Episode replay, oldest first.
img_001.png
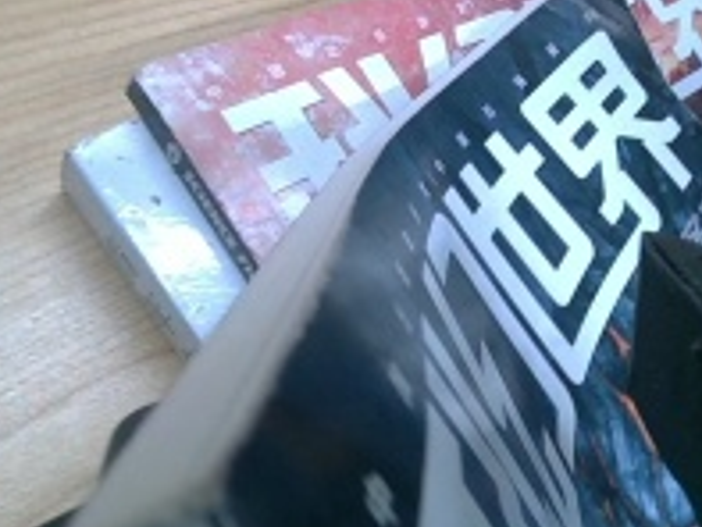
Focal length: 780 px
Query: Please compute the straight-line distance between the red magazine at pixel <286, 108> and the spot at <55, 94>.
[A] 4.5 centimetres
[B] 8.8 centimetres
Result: A
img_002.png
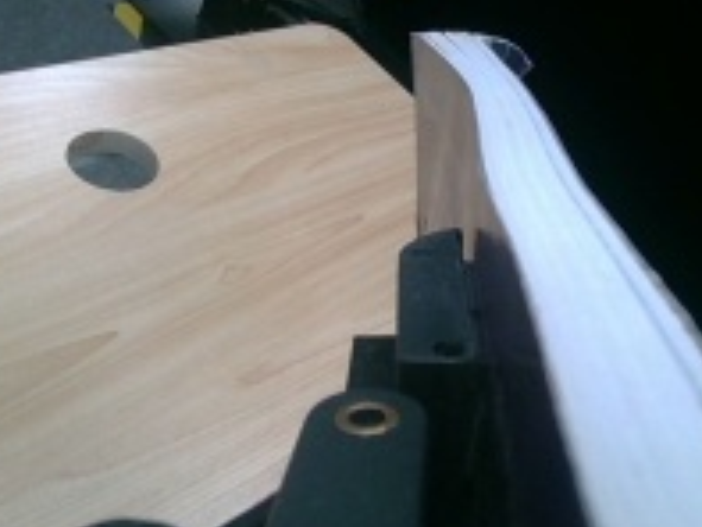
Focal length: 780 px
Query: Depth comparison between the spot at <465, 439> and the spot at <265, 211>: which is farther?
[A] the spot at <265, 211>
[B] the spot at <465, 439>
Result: A
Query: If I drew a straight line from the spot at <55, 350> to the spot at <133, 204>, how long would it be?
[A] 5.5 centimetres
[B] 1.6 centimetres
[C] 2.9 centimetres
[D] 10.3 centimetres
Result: D
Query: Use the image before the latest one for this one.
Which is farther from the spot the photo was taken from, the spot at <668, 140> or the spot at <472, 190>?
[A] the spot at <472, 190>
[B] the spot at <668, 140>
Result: B
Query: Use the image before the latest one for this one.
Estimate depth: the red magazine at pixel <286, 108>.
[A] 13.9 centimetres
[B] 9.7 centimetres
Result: A
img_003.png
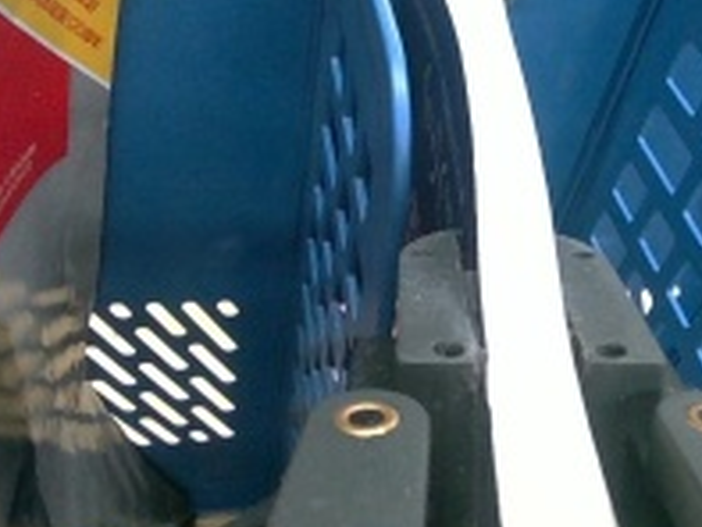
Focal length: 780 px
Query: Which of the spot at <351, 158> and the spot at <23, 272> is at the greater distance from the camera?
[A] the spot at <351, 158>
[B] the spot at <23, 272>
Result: B
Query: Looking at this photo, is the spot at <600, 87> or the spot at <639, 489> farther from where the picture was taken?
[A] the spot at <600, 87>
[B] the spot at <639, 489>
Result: A
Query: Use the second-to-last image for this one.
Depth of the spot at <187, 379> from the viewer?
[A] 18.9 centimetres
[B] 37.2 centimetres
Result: B
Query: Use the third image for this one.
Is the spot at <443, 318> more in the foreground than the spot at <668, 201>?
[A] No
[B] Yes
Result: B
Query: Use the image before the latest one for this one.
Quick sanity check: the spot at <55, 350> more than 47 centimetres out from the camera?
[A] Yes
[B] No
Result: B
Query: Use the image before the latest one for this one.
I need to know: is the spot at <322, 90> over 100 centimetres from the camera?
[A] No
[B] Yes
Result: A
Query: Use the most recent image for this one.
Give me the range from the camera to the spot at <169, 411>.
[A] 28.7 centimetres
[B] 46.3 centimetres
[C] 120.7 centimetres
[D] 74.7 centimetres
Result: A
